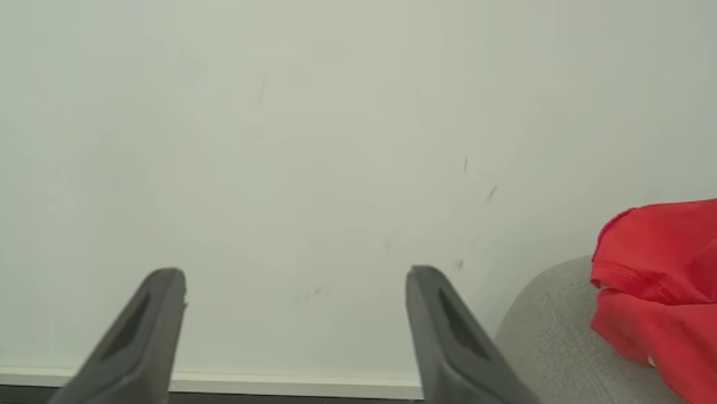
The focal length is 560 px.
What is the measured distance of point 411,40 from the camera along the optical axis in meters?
0.616

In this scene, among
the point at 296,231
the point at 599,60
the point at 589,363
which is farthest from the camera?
the point at 296,231

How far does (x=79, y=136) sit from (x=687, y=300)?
63.8cm

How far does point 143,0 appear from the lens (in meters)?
0.617

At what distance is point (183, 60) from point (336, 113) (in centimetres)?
18.0

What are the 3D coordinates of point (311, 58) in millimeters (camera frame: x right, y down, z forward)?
(-52, -153, 627)

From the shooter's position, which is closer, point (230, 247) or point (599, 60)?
point (599, 60)

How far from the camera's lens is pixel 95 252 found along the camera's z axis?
0.712m

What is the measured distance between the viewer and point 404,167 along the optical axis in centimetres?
65.7

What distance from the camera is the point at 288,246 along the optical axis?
694 mm

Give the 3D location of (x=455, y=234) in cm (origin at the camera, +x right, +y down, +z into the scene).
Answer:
(11.4, 3.8, 67.7)

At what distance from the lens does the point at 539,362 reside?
1.495 feet

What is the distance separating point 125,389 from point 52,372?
2.704 feet

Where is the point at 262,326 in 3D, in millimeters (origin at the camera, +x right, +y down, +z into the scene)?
(-128, 165, 732)

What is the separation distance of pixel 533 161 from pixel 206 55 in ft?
1.245

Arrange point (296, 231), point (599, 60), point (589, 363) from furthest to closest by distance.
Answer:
point (296, 231) > point (599, 60) > point (589, 363)

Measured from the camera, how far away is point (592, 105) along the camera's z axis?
2.052ft

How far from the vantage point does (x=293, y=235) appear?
690 mm

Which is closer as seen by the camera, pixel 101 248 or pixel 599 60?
pixel 599 60

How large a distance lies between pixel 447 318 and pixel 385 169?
0.560m

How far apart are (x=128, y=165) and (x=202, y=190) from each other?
9.5cm

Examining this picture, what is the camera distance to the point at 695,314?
0.345 m

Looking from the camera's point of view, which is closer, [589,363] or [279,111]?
[589,363]
